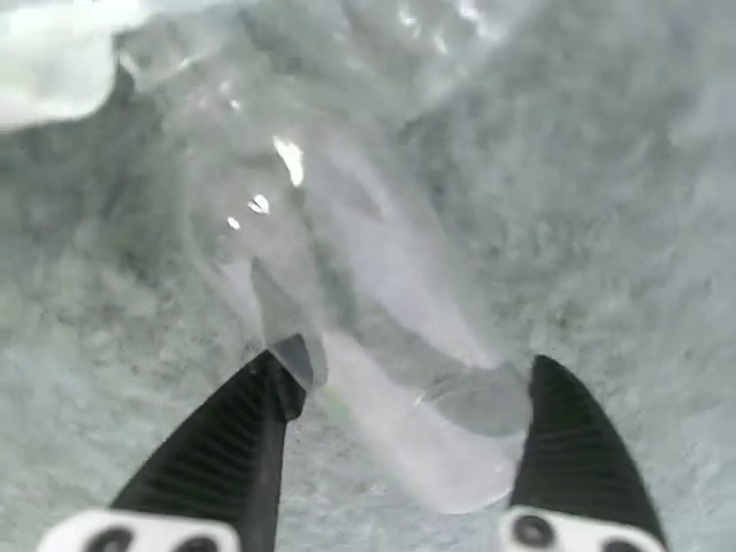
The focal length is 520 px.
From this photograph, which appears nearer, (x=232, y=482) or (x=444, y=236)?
(x=232, y=482)

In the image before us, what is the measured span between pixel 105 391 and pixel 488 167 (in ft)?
0.370

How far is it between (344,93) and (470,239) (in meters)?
0.046

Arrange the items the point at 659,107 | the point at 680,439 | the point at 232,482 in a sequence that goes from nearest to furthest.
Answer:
the point at 232,482
the point at 659,107
the point at 680,439

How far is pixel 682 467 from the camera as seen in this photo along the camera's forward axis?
0.590ft

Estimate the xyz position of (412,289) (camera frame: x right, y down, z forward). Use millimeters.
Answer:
(8, 3, 122)

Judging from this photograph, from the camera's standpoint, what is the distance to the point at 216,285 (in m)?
0.125

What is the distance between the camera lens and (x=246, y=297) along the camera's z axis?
0.124 m

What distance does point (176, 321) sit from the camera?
12.9 cm

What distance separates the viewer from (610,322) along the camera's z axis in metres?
0.145

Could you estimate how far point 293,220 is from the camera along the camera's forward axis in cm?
11.2

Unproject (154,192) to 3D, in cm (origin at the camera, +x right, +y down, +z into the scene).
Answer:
(-4.9, -1.8, 11.3)

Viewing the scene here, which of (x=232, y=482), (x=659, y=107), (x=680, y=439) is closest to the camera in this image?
(x=232, y=482)

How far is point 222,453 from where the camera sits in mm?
92

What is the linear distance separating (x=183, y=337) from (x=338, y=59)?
7.7 cm

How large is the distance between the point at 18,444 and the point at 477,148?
0.144m

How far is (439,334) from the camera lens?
0.417 feet

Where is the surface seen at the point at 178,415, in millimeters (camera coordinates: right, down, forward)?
(-55, 38, 144)

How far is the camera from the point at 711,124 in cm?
11.9

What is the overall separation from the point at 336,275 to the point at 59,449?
3.78 inches

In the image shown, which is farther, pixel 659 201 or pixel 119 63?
pixel 659 201

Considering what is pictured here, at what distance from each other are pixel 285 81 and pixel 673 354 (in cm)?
13.2
